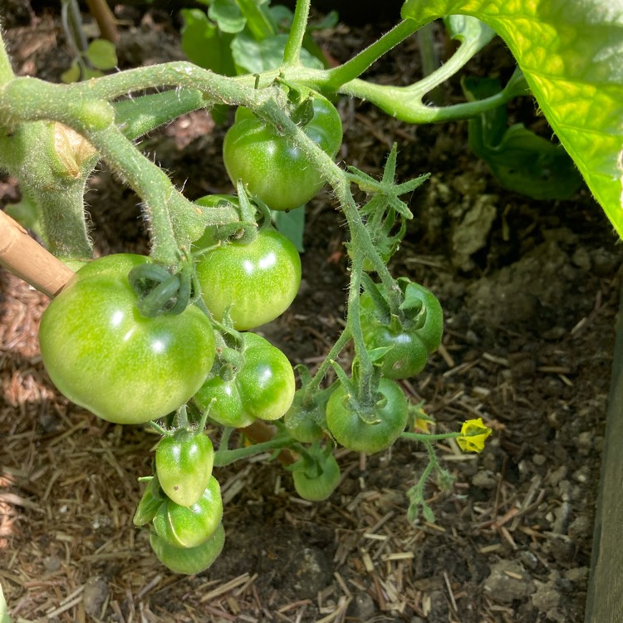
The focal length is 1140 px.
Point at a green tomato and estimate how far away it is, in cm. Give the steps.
Location: (122, 347)
Edge pixels: (49, 306), (197, 389)
Size in the image = √((197 − 49)² + (389 − 306)²) = 170 px
Real size ≈ 5.4 cm
Distance = focal length × real size ÷ size in the image = 1140 × 5.4 ÷ 170 = 36.2 cm
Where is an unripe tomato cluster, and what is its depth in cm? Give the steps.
Location: (225, 356)
Edge pixels: (135, 522), (341, 130)
Size in the image = √((341 − 135)² + (522 − 130)²) = 443 px
Real size ≈ 16.5 cm
Distance = focal length × real size ÷ size in the image = 1140 × 16.5 ÷ 443 = 42.5 cm
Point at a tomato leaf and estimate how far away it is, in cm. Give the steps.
Location: (518, 150)
Edge pixels: (461, 83), (566, 198)
Size in the image = √((566 − 461)² + (198 − 83)²) = 156 px
Real size ≈ 8.4 cm
Distance = focal length × real size ÷ size in the image = 1140 × 8.4 ÷ 156 = 61.4 cm
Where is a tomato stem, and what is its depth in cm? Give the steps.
Location: (371, 54)
Edge pixels: (329, 85), (416, 22)
Size in the image = √((416 − 329)² + (85 − 22)²) = 107 px
Real size ≈ 4.4 cm
Distance = focal length × real size ÷ size in the image = 1140 × 4.4 ÷ 107 = 46.9 cm
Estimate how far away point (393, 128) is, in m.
0.707
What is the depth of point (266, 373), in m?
0.432
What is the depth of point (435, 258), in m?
0.667
